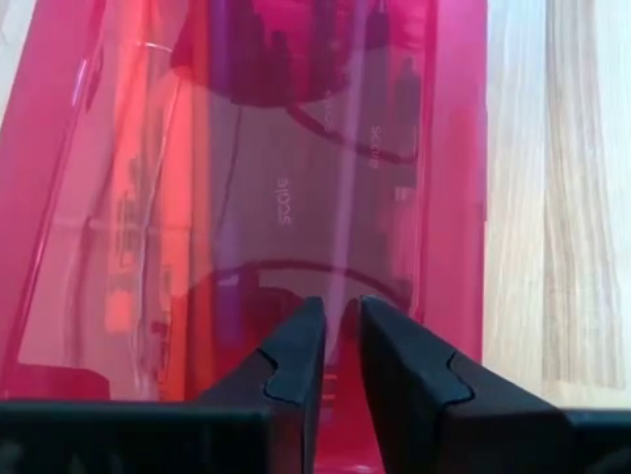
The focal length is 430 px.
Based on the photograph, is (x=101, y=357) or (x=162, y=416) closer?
(x=162, y=416)

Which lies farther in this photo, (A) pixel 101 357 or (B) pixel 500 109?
(B) pixel 500 109

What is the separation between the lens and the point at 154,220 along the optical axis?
0.493 feet

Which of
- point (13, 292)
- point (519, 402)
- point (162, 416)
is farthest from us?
point (13, 292)

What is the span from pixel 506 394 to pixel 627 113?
18.5 centimetres

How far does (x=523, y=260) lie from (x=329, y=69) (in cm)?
10.7

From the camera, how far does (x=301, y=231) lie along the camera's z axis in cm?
15.3

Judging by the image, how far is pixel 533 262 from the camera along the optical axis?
0.17m

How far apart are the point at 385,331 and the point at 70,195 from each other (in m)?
0.12

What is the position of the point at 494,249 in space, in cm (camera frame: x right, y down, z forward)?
(6.9, 0.5, 16.9)

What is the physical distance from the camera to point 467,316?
16.1cm

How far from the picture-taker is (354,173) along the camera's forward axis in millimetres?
162

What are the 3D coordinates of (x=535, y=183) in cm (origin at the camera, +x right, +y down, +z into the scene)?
(8.9, -2.2, 17.9)

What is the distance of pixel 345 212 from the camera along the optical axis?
15.7 cm

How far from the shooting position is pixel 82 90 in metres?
0.16

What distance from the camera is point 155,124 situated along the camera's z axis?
0.16 m

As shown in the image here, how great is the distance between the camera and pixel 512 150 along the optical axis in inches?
7.09

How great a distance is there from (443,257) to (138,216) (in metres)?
0.11

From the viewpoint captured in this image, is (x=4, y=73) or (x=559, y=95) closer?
(x=4, y=73)

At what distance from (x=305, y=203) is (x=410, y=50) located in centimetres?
8.2

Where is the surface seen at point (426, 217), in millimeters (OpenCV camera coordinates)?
(42, -7, 167)

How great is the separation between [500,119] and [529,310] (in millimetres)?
79

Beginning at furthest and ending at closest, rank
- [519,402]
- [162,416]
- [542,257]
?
[542,257] → [519,402] → [162,416]
